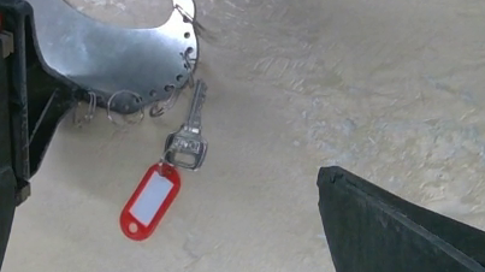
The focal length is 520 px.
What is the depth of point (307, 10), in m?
0.297
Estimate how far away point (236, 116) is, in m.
0.300
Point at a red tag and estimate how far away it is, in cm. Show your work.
Pixel: (158, 189)
Edges: (128, 236), (172, 166)
Size in pixels = √((172 - 128)² + (236 - 166)²) = 83 px
True size ≈ 4.9 cm
Distance = focal length × true size / size in pixels = 520 × 4.9 / 83 = 30.7 cm
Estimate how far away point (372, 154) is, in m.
0.270
